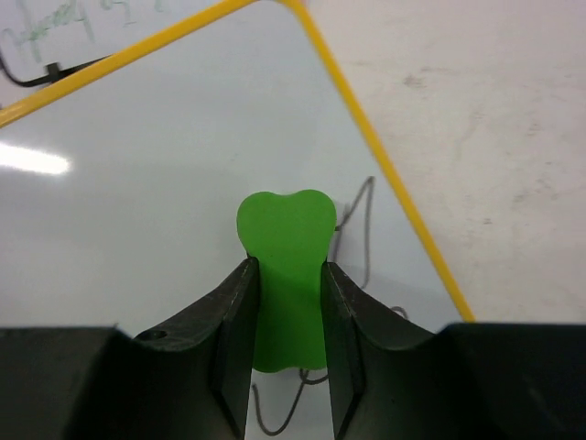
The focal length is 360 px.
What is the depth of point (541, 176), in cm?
23.3
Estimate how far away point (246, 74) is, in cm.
33.2
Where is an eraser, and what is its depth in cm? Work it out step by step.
Position in the image: (286, 225)
Edges: (285, 195), (292, 366)
Apparent span = √((292 − 285)² + (366 − 195)²) = 171 px
Physical span ≈ 6.8 cm
Depth = focal length × physical span / apparent span = 360 × 6.8 / 171 = 14.3 cm
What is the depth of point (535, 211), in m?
0.224
